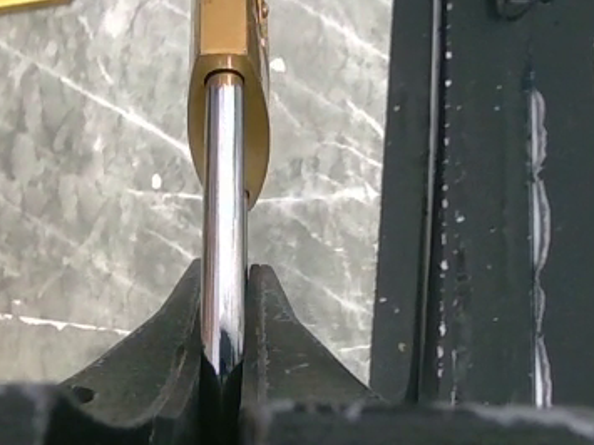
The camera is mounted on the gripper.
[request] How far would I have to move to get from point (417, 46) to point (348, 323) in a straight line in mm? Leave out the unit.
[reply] 193
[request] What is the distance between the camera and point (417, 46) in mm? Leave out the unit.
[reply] 439
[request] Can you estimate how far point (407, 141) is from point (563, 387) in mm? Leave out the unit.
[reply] 174
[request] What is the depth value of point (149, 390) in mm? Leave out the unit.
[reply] 78
